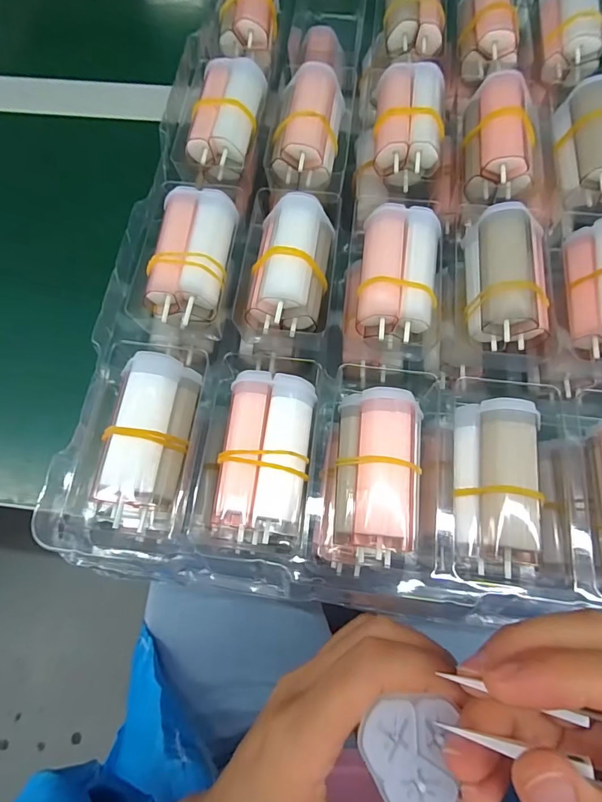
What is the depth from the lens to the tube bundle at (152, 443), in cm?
18.7
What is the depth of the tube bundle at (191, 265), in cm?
21.6
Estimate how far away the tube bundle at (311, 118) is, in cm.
24.9
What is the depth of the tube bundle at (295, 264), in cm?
21.3
